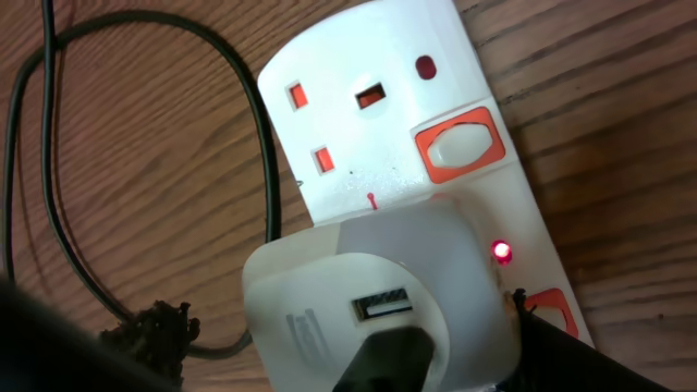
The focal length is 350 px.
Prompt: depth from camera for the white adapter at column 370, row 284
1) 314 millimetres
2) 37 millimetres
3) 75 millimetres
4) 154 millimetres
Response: 3)

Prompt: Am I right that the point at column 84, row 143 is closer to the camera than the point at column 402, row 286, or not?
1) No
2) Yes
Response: 1)

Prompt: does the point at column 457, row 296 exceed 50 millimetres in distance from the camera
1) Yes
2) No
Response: 1)

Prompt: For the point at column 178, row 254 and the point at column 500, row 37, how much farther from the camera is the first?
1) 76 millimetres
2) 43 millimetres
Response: 1)

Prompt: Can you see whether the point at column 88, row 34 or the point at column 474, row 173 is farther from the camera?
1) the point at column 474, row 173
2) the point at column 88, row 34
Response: 2)

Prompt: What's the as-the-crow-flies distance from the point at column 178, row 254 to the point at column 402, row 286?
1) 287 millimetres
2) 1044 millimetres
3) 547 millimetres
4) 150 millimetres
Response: 4)

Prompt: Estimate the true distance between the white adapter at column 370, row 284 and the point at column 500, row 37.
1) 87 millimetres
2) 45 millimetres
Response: 1)

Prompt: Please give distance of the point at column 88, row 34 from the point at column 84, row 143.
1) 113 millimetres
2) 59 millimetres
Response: 2)

